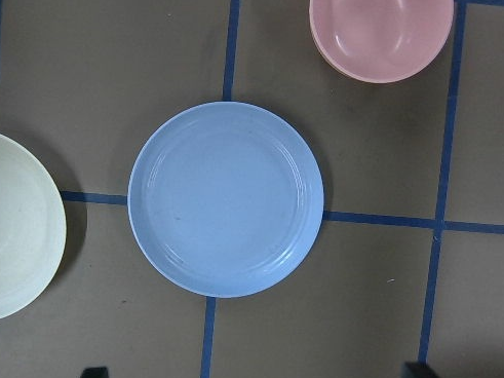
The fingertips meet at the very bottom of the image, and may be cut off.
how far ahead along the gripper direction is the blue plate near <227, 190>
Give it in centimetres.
35.3

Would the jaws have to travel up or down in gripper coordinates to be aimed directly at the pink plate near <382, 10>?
up

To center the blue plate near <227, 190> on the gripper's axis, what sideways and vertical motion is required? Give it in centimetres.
left 0.2 / up 3.3

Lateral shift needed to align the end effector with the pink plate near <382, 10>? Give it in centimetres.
right 15.7

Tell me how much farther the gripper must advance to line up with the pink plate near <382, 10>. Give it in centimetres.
35.7

